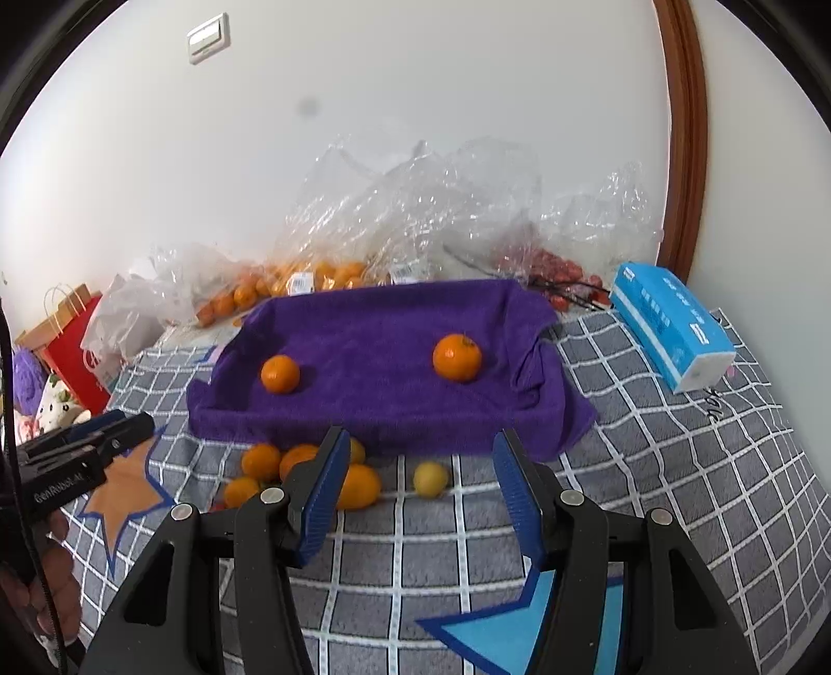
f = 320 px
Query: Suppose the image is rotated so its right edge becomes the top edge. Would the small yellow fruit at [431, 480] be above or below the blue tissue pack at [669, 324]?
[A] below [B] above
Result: A
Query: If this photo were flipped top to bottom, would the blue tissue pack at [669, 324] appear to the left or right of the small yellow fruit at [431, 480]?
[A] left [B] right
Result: B
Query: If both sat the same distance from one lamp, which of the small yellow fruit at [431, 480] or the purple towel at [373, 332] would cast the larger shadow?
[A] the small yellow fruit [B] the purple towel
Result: B
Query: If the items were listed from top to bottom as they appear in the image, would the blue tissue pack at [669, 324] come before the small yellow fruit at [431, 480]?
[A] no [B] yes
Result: B
